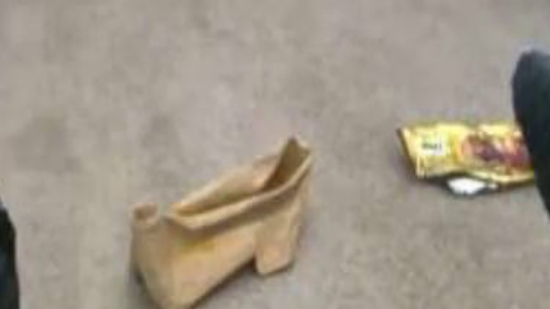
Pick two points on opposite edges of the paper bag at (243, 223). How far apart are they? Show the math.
True size ≈ 16.9 cm
Opposite edges: (136, 272), (307, 195)
Size in pixels = √((307 - 136)² + (272 - 195)²) = 188 px
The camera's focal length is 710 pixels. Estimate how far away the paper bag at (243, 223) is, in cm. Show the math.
Depth = focal length · true size / size in pixels = 710 · 16.9 / 188 = 63.8 cm
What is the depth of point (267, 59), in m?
0.91
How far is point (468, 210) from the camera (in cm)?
68.4
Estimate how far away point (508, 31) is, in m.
0.92
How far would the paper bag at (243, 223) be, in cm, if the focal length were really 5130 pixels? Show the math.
Depth = focal length · true size / size in pixels = 5130 · 16.9 / 188 = 461.2 cm
